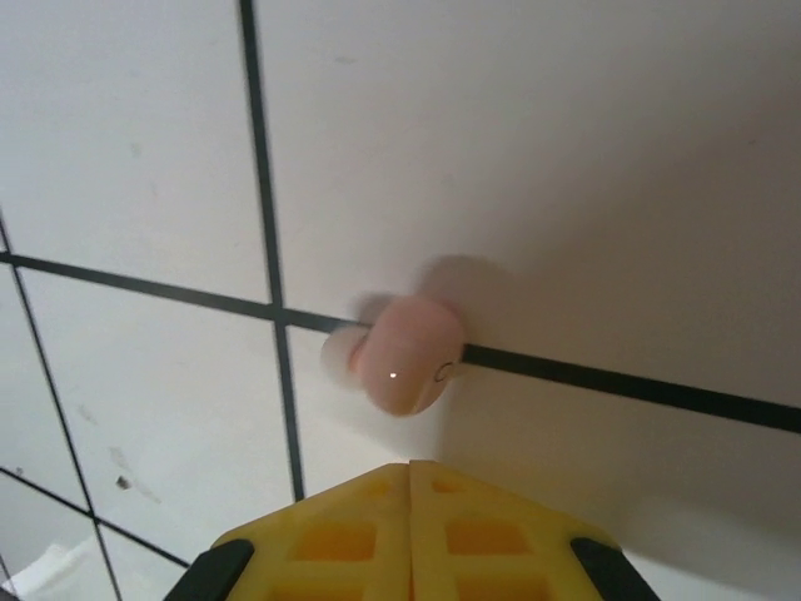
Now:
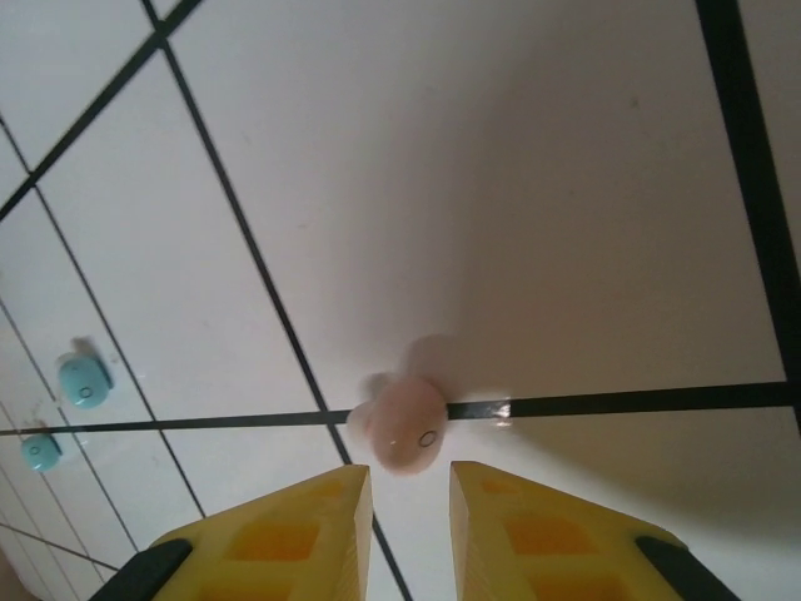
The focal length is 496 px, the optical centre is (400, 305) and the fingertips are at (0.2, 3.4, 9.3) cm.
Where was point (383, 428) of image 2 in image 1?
[381, 354]
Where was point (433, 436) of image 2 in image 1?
[449, 370]
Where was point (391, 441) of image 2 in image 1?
[390, 373]
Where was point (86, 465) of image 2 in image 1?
out of view
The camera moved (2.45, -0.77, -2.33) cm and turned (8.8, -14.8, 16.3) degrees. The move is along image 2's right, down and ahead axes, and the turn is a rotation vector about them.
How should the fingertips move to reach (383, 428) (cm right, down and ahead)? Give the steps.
In image 1: (381, 354)
Lens distortion: small
Without the rotation = (381, 354) rotated by (-8.8, 14.8, -16.3) degrees = (538, 419)
Shift in x = 538 - 383 = 155 px
Pixels from centre = 538 - 400 = 138 px
Depth = (focal length · move right - pixels from centre · move ahead) / shift = (496 · 2.45 - 138 · (-2.33)) / 155 = (1215.2 - (-321.54)) / 155 = 1536.74 / 155 = 9.9 cm
Right of the camera = (x - centre x) · depth / focal length = (383 - 400) · 9.9 / 496 = -0.3 cm
Down from the camera = (y - centre y) · depth / focal length = (428 - 305) · 9.9 / 496 = 2.5 cm
Offset = (right, down, depth) - fingertips = (-0.3, 2.5, 9.9) - (0.2, 3.4, 9.3) = (-0.5, -0.9, 0.6) cm
Between the fingers? maybe
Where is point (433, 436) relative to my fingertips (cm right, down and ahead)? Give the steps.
In image 1: (449, 370)
Lens distortion: small
Without the rotation = (449, 370) rotated by (-8.8, 14.8, -16.3) degrees = (617, 419)
Shift in x = 617 - 433 = 184 px
Pixels from centre = 617 - 400 = 217 px
Depth = (focal length · move right - pixels from centre · move ahead) / shift = (496 · 2.45 - 217 · (-2.33)) / 184 = (1215.2 - (-505.61)) / 184 = 1720.81 / 184 = 9.4 cm
Right of the camera = (x - centre x) · depth / focal length = (433 - 400) · 9.4 / 496 = 0.6 cm
Down from the camera = (y - centre y) · depth / focal length = (436 - 305) · 9.4 / 496 = 2.5 cm
Offset = (right, down, depth) - fingertips = (0.6, 2.5, 9.4) - (0.2, 3.4, 9.3) = (0.4, -0.9, 0.1) cm
Between the fingers? maybe
